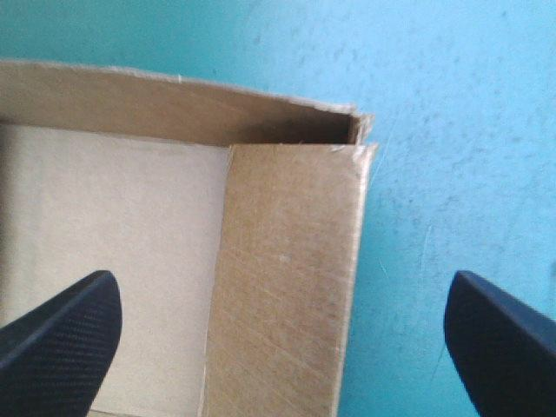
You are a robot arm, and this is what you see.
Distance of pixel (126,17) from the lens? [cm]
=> I'd say 27.5 cm.
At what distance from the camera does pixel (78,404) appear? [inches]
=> I'd estimate 4.0 in.
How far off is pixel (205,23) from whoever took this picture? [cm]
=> That's 26.9 cm.
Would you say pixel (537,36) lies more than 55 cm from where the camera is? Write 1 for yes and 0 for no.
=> 0
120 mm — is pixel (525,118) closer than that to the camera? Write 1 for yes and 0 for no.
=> 0
